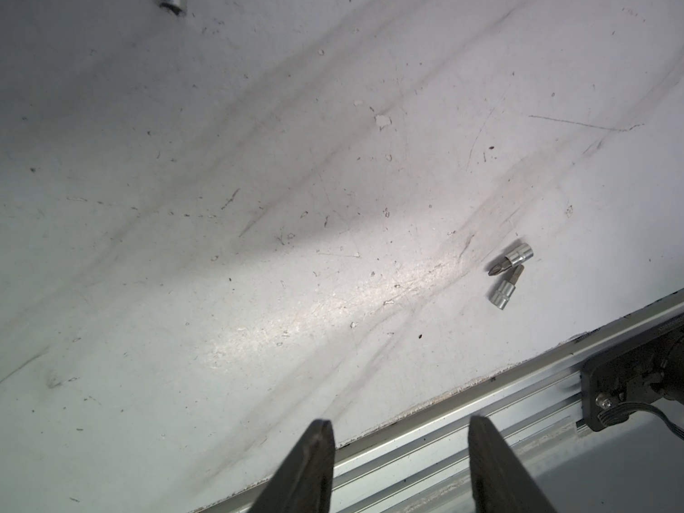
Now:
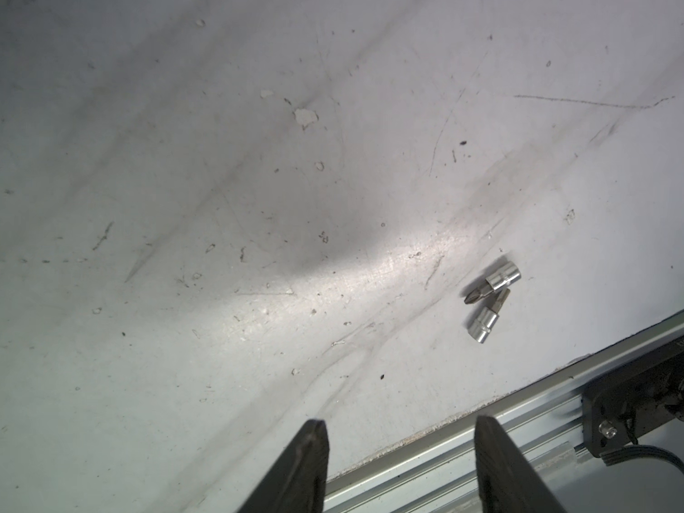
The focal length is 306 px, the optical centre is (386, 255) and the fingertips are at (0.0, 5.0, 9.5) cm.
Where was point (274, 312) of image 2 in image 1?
[343, 271]
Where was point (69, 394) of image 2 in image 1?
[179, 328]
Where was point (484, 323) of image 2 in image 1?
[504, 293]
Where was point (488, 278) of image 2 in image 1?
[507, 255]
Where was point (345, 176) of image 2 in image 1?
[406, 166]
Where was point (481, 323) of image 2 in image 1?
[501, 293]
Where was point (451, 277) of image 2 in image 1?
[478, 253]
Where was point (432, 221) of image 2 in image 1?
[466, 206]
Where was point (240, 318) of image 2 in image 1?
[317, 274]
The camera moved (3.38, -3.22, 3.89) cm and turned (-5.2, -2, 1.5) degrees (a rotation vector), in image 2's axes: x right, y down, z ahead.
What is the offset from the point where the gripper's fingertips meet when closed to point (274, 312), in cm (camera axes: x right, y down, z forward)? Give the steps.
Match in image 1: (343, 271)
Lens distortion: small
Without the rotation = (343, 271) rotated by (5.2, 2, -1.5) degrees = (354, 244)
Shift in x = 354 - 274 = 80 px
Pixels from centre = 354 - 386 = -32 px
Depth = (focal length · move right - pixels from centre · move ahead) / shift = (306 · 3.38 - (-32) · 3.89) / 80 = (1034.28 - (-124.48)) / 80 = 1158.76 / 80 = 14.5 cm
Right of the camera ≈ -5.3 cm
Down from the camera ≈ 2.5 cm
Offset = (right, down, depth) - fingertips = (-5.3, 2.5, 14.5) - (0.0, 5.0, 9.5) = (-5.3, -2.5, 5.0) cm
Between the fingers? no
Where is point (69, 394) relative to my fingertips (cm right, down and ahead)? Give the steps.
Match in image 1: (179, 328)
Lens distortion: small
Without the rotation = (179, 328) rotated by (5.2, 2, -1.5) degrees = (199, 303)
Shift in x = 199 - 69 = 130 px
Pixels from centre = 199 - 386 = -187 px
Depth = (focal length · move right - pixels from centre · move ahead) / shift = (306 · 3.38 - (-187) · 3.89) / 130 = (1034.28 - (-727.43)) / 130 = 1761.71 / 130 = 13.6 cm
Right of the camera ≈ -14.2 cm
Down from the camera ≈ 5.8 cm
Offset = (right, down, depth) - fingertips = (-14.2, 5.8, 13.6) - (0.0, 5.0, 9.5) = (-14.2, 0.8, 4.1) cm
Between the fingers? no
